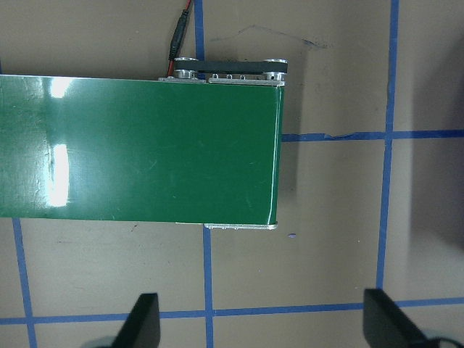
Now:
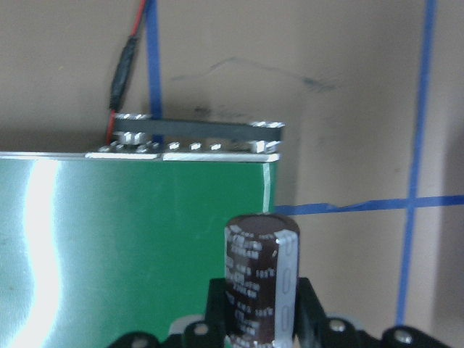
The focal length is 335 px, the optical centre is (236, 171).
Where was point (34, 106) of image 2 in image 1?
[118, 59]
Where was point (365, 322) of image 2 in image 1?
[355, 231]
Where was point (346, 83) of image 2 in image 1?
[336, 43]
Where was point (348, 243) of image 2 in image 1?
[340, 166]
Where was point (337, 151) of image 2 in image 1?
[330, 94]
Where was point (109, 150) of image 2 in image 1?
[173, 77]
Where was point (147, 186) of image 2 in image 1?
[197, 101]
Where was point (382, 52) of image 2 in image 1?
[361, 21]
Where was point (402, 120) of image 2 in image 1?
[379, 71]
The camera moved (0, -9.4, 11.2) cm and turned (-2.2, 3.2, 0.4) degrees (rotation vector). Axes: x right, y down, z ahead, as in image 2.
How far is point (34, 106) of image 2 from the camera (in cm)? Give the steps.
Match in image 1: (118, 59)
Lens distortion: small
Without the rotation = (118, 59) rotated by (2.2, -3.2, -0.4) degrees = (94, 43)
Parallax in y = 43 - 106 = -63 px
Pixels from centre = 43 - 171 = -128 px
Depth = (focal length * move down - pixels from centre * move ahead) / parallax = (335 * (-9.4) - (-128) * 11.2) / (-63) = (-3149 - (-1433.6)) / (-63) = -1715.4 / (-63) = 27.2 cm
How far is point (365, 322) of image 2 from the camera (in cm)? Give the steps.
Match in image 1: (355, 231)
Lens distortion: small
Without the rotation = (355, 231) rotated by (2.2, -3.2, -0.4) degrees = (334, 216)
Parallax in y = 216 - 322 = -106 px
Pixels from centre = 216 - 171 = 45 px
Depth = (focal length * move down - pixels from centre * move ahead) / parallax = (335 * (-9.4) - 45 * 11.2) / (-106) = (-3149 - 504) / (-106) = -3653 / (-106) = 34.5 cm
